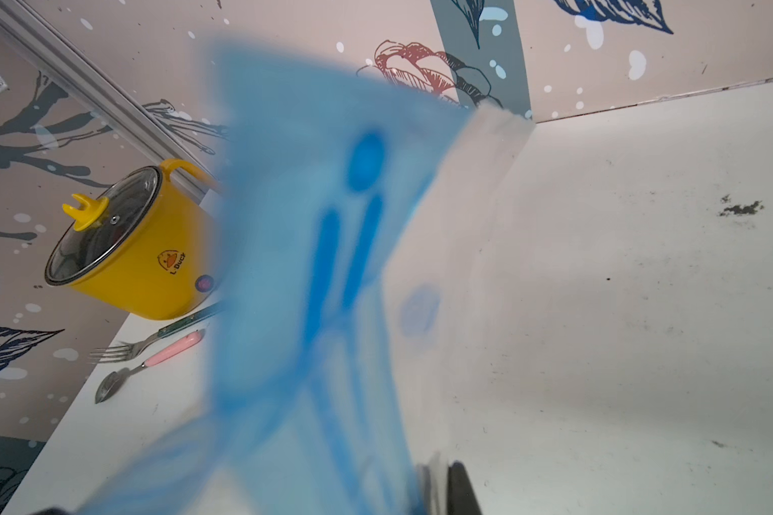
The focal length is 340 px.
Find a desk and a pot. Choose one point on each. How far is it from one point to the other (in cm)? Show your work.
Desk: pixel (689, 407), depth ≈ 22.4 cm
Pot: pixel (139, 271), depth ≈ 40.1 cm
Gap in the image plane ≈ 52.8 cm
Depth gap = 40.1 - 22.4 = 17.7 cm
Distance = sqrt(gap in the image plane^2 + depth gap^2) = sqrt(52.8^2 + 17.7^2) = 55.7 cm
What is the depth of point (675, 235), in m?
0.281
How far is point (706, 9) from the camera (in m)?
0.315
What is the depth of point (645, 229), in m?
0.293
